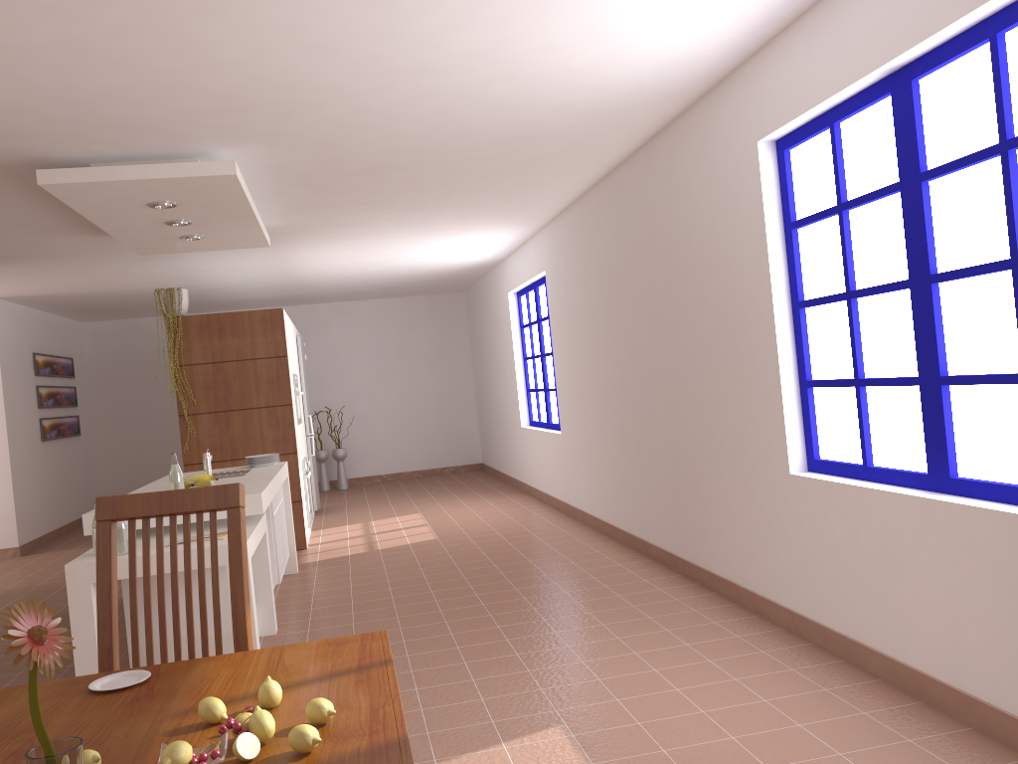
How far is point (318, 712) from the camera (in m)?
1.336
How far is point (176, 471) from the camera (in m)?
4.413
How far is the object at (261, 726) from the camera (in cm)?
130.0
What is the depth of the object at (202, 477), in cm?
504.4
